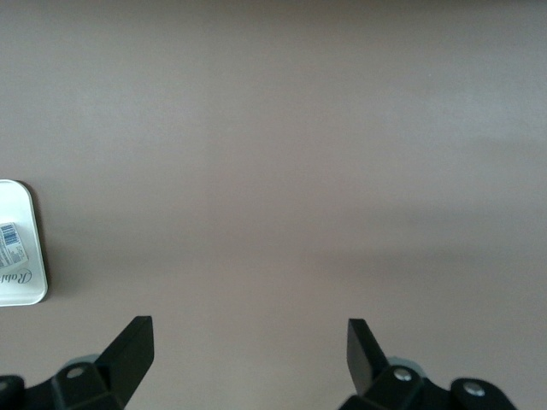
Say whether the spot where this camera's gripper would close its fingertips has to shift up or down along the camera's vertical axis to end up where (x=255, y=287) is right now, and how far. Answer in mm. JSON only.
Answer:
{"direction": "down", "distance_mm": 82}

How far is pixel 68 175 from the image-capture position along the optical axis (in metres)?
0.546

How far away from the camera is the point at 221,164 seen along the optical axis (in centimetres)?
54.1

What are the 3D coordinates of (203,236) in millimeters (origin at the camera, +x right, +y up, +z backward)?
(-122, -51, -562)

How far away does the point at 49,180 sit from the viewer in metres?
0.547

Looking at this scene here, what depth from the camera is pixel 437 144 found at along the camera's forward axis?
535mm

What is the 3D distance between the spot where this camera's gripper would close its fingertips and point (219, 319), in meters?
0.457

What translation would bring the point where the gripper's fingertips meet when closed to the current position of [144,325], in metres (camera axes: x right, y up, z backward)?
(-0.045, 0.009, 0.024)

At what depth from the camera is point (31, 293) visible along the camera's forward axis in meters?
0.577

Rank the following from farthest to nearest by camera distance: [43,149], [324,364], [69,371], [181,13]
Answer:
1. [324,364]
2. [43,149]
3. [181,13]
4. [69,371]

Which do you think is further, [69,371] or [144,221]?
[144,221]

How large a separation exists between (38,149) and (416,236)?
2.119 ft

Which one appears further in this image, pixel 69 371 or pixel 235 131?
pixel 235 131

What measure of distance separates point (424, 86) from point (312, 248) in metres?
0.316

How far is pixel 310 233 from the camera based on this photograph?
561 millimetres

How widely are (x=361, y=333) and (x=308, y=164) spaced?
42.8 centimetres

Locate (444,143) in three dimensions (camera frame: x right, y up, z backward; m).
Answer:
(0.275, 0.103, -0.534)

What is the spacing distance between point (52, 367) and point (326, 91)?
27.37 inches

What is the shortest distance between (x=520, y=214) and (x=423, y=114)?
241 millimetres

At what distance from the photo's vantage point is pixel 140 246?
56.6cm

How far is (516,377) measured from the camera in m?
0.606

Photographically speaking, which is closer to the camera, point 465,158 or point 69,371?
point 69,371

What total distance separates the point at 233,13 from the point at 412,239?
1.525ft

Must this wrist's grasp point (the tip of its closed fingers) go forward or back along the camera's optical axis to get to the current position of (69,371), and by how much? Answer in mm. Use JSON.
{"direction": "back", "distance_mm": 59}

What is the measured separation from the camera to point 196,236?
562 mm

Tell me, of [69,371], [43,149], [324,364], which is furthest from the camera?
[324,364]

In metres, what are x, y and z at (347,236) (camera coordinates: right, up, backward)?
(0.122, -0.051, -0.561)
